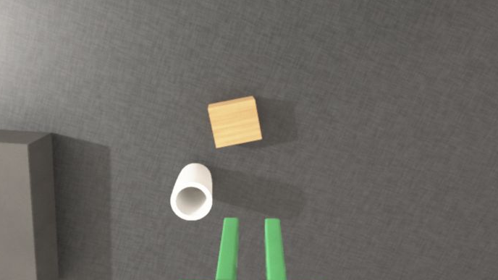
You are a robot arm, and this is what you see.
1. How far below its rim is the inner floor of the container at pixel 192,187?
55 millimeters
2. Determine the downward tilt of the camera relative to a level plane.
75°
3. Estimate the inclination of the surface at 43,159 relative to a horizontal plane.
90°
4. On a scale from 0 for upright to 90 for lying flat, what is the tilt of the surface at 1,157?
90°
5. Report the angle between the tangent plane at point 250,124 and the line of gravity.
90°
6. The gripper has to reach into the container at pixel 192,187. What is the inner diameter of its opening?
28 millimeters
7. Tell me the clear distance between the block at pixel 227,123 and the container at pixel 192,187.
27 millimeters
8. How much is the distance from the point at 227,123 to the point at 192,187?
81 millimeters
